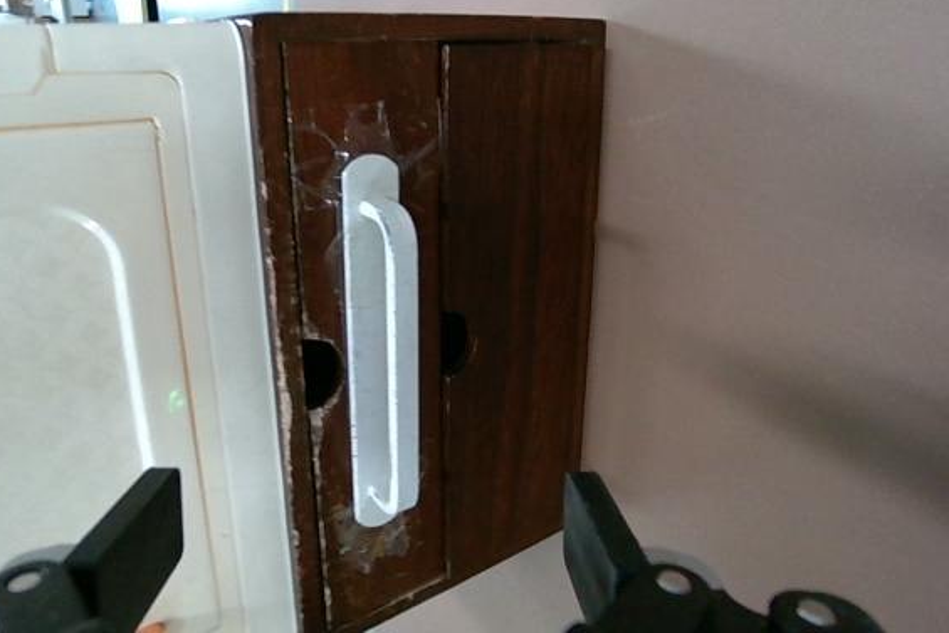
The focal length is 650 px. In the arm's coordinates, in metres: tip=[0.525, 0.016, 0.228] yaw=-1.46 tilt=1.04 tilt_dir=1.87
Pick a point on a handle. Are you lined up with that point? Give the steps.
Handle: pixel (380, 340)
Spot straight below the gripper: (857, 263)
Error right in the picture ≈ -0.142 m
Error up in the picture ≈ -0.054 m
Picture right, in the arm's axes = (cos(yaw), sin(yaw)) = (cos(-1.46), sin(-1.46)) = (0.111, -0.994)
Picture up, in the arm's axes = (-sin(yaw), cos(yaw)) = (0.994, 0.111)
Move = error right × picture right + error up × picture up = -0.142 × (0.111, -0.994) + (-0.054) × (0.994, 0.111) = (-0.069, 0.135) m
New position = tip + move = (0.525, 0.016) + (-0.069, 0.135) = (0.456, 0.151) m
Length of the move = √((-0.069)² + 0.135²) = 0.152 m
Lined up (within 0.02 m)? 0.152 ≥ 0.02, so no
